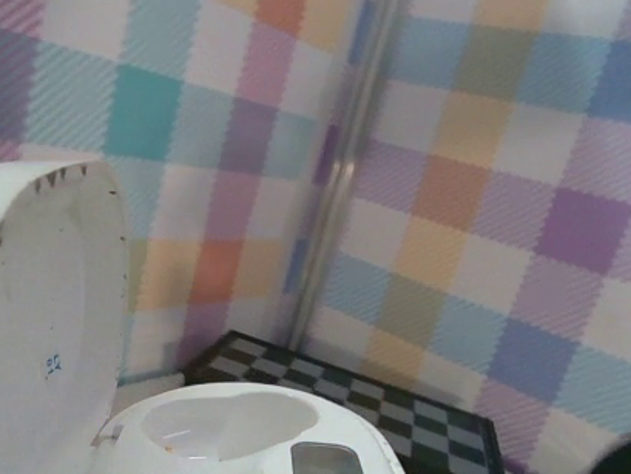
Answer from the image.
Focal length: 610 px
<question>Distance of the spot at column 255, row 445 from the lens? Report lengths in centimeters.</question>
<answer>8.0</answer>
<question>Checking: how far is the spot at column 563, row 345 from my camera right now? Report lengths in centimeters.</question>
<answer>79.4</answer>
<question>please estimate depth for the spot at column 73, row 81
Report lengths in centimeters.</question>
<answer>53.6</answer>
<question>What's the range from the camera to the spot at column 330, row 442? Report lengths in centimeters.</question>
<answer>7.6</answer>
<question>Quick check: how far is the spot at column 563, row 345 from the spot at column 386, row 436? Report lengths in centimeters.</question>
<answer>28.8</answer>
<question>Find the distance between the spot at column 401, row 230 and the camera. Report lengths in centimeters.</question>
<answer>90.8</answer>
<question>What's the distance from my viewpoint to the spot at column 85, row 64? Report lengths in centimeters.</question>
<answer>54.2</answer>
